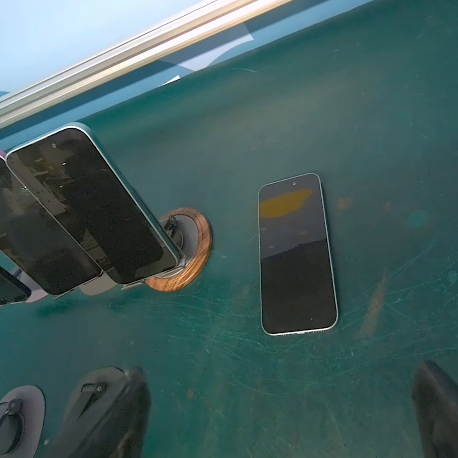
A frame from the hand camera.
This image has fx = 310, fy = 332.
### Could you tell me how long the phone at (298, 298) is in the real world in meters?
0.147

### Does the width of the phone at (298, 298) exceed 0.03 meters? Yes or no?
Yes.

### Compare the depth of the round-based stand at (186, 226) and the phone at (298, 298); which is closer to the camera?
phone

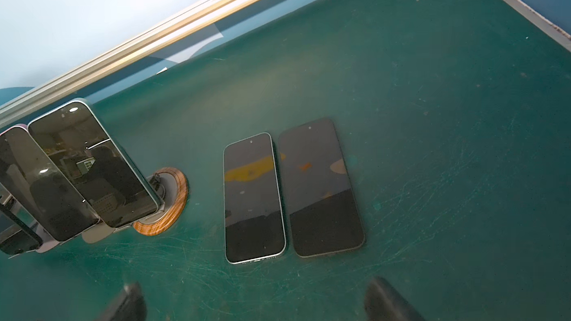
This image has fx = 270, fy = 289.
### Could you tell me how long the black phone at (70, 134) is in the real world in meters?
0.143

